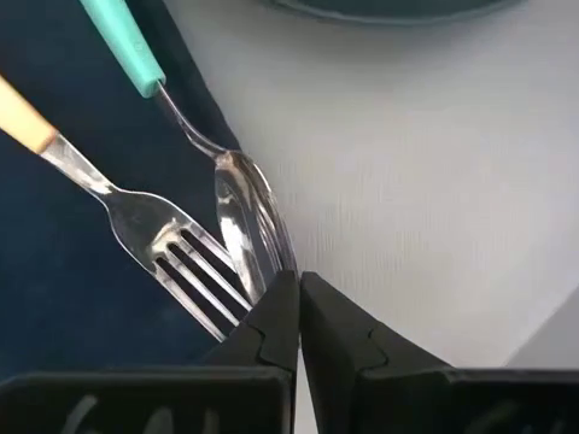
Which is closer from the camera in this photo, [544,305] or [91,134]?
[91,134]

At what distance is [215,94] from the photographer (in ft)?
0.457

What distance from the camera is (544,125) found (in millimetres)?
154

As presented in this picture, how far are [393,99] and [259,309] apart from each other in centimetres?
10.2

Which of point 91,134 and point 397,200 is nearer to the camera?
point 91,134

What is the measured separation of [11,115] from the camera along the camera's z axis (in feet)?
0.382

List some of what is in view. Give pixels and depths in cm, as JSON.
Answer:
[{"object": "teal-handled spoon", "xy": [216, 157], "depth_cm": 13.3}]

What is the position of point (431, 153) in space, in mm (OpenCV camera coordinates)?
(52, -23, 149)

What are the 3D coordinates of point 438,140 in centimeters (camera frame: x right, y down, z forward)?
(5.5, -2.8, 15.0)

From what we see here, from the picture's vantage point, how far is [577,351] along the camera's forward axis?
144 mm

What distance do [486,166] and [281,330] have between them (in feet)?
0.386

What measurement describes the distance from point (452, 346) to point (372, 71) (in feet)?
0.352

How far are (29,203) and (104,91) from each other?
4.5cm

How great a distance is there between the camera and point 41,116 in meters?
0.120

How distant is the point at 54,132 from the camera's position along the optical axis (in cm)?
12.0

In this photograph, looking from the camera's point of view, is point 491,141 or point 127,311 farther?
point 491,141

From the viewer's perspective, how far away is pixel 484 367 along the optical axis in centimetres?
15.3

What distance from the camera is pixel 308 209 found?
0.473 feet
